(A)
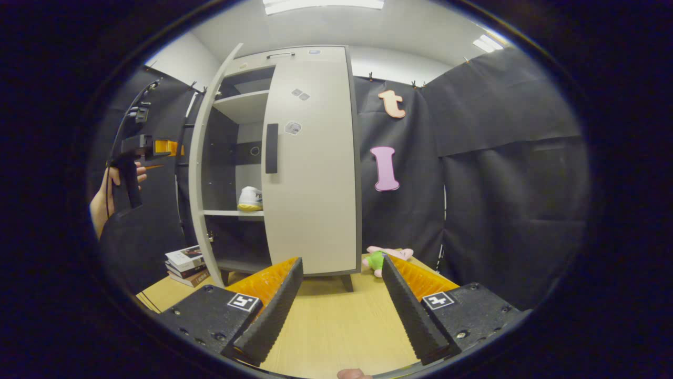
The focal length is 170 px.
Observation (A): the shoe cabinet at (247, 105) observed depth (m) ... 0.514
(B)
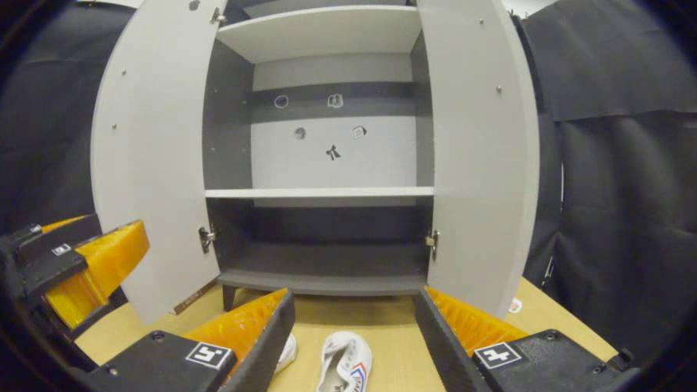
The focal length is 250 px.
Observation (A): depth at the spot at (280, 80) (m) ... 0.391
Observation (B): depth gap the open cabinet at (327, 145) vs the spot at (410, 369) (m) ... 0.395
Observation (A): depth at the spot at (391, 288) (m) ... 0.108
